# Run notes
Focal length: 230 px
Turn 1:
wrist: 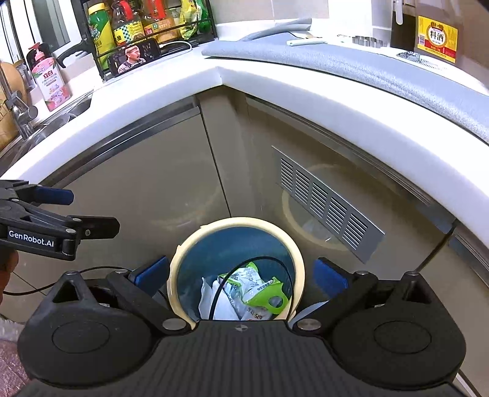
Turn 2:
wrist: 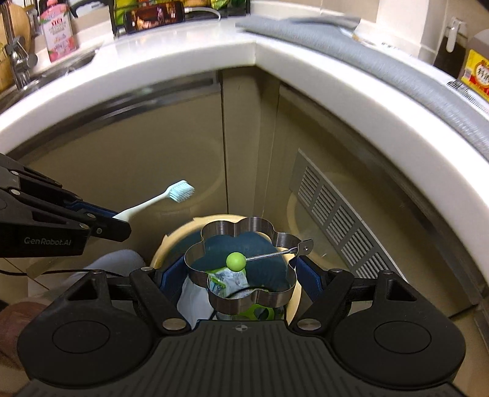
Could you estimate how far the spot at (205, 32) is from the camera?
0.316 m.
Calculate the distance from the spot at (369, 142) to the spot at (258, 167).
0.292 m.
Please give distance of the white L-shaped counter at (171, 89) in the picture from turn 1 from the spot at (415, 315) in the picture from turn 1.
0.384 m.
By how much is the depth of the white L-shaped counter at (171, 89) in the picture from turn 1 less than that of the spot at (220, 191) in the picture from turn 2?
0.159 m.
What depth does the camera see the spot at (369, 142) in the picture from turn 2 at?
0.184 m.
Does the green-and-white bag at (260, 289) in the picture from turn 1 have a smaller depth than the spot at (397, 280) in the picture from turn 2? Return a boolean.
False
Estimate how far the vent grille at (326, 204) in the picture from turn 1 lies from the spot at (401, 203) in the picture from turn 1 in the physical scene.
0.132 m.
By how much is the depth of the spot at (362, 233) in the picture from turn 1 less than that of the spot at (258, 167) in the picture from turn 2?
0.191 m.
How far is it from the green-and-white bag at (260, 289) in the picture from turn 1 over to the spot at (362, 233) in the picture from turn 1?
0.333 m.
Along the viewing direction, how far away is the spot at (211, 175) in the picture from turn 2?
0.430 m.
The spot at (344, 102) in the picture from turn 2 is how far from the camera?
0.178 m.
